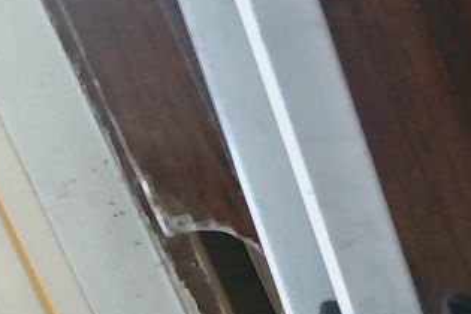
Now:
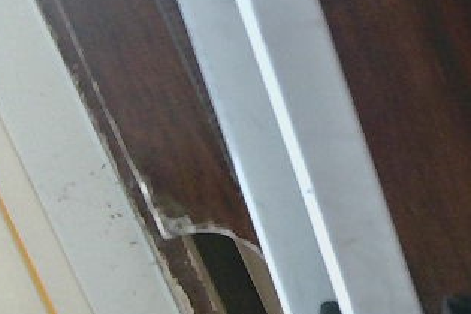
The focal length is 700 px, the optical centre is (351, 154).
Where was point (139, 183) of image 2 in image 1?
[141, 180]
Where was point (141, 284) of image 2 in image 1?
[146, 287]
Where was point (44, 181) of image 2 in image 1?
[42, 177]
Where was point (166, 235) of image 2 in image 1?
[168, 233]
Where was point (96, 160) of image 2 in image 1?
[98, 155]
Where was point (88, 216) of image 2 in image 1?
[90, 214]
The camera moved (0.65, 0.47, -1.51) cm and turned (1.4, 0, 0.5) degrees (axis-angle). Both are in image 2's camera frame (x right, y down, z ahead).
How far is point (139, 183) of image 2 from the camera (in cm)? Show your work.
In image 1: (141, 180)
Lens distortion: small
With the camera's turn undone = (141, 180) rotated by (-1.4, 0, -0.5) degrees = (141, 199)
Disparity in y = 199 - 183 = 16 px
Pixels from centre = 199 - 154 = 45 px
Depth = (focal length * move down - pixels from centre * move ahead) / disparity = (700 * 0.47 - 45 * (-1.51)) / 16 = (329 - (-67.95)) / 16 = 396.95 / 16 = 24.8 cm
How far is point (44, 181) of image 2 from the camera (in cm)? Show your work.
In image 1: (42, 177)
Lens distortion: small
With the camera's turn undone = (42, 177) rotated by (-1.4, 0, -0.5) degrees = (42, 197)
Disparity in y = 197 - 181 = 16 px
Pixels from centre = 197 - 154 = 43 px
Depth = (focal length * move down - pixels from centre * move ahead) / disparity = (700 * 0.47 - 43 * (-1.51)) / 16 = (329 - (-64.93)) / 16 = 393.93 / 16 = 24.6 cm
